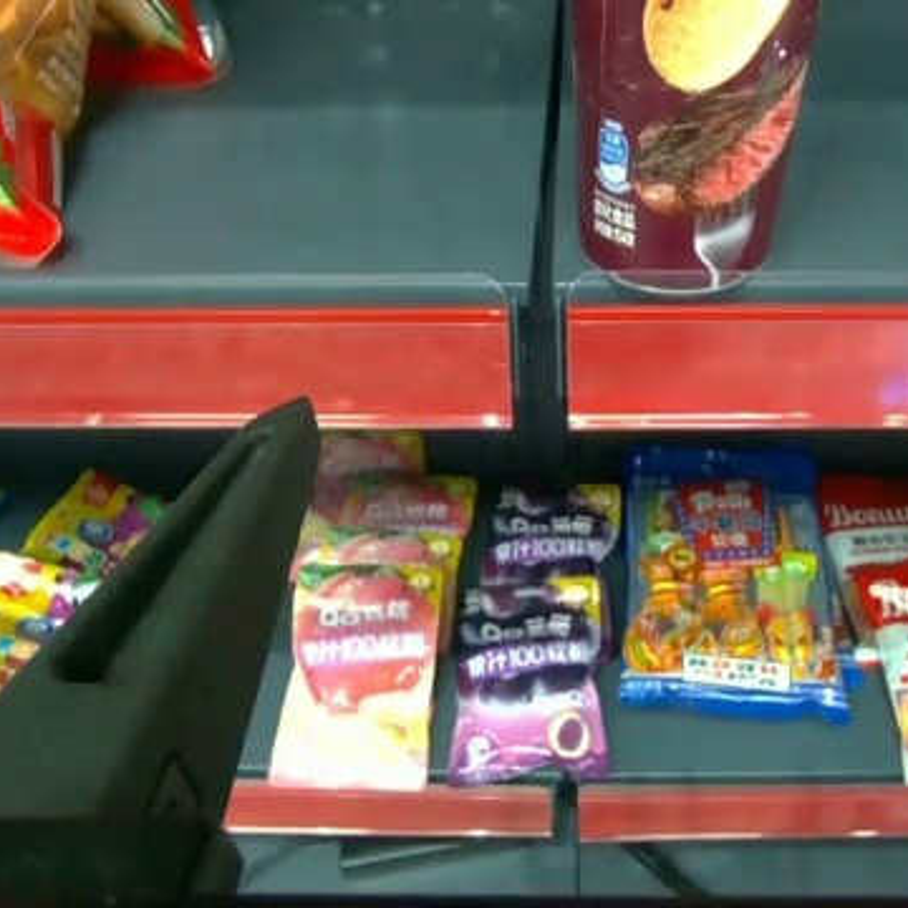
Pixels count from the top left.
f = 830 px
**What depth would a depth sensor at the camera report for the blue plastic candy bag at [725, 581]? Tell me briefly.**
Looks like 61.6 centimetres.

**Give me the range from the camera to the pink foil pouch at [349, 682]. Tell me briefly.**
The pink foil pouch at [349, 682] sits about 57.2 centimetres away.

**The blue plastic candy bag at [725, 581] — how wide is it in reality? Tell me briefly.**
14.5 centimetres or so.

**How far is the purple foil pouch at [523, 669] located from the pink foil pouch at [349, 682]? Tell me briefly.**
~12.1 centimetres

